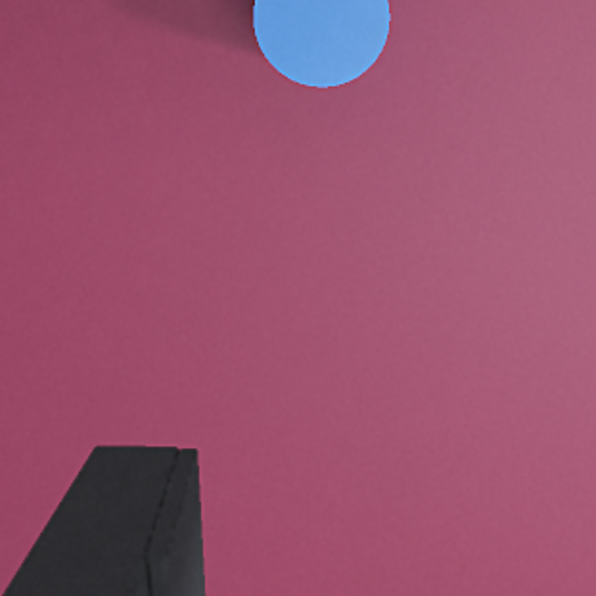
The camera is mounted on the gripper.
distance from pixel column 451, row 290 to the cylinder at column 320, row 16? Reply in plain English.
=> About 3.7 in.
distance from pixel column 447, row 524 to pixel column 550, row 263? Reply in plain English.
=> About 3.7 in.
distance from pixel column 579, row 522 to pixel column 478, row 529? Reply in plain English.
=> About 1.3 in.
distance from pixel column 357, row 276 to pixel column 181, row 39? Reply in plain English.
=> About 3.4 in.
